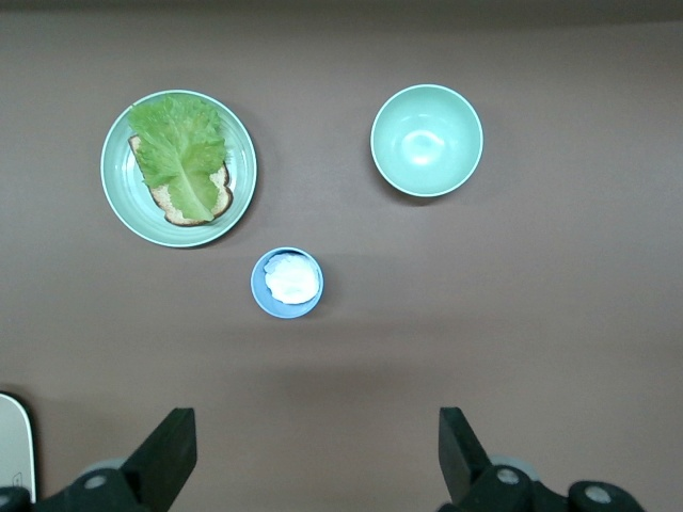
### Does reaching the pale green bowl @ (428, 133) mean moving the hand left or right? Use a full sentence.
The side of the gripper that the pale green bowl @ (428, 133) is on is the right.

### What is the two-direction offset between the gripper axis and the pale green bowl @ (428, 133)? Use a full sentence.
The in-plane displacement from the gripper axis to the pale green bowl @ (428, 133) amounts to 4.6 in right and 7.6 in up.

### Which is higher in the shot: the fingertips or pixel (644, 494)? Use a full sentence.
The fingertips are higher in the shot.

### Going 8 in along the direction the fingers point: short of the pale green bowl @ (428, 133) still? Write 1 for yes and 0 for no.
1

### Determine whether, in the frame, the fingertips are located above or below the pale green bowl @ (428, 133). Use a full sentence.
In the frame, the fingertips are below the pale green bowl @ (428, 133).

